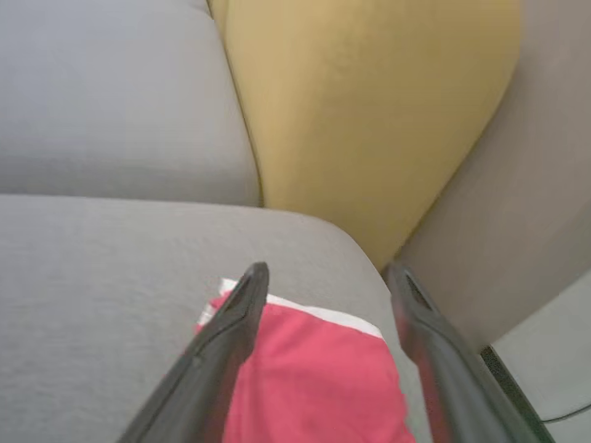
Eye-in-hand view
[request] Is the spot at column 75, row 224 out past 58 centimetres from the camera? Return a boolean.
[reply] false
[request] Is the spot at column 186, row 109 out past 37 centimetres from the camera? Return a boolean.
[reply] true
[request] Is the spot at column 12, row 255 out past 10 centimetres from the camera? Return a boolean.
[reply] true
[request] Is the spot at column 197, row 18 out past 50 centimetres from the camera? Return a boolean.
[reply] true
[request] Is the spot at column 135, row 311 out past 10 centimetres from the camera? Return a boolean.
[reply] true
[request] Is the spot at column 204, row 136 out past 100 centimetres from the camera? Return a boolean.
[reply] false
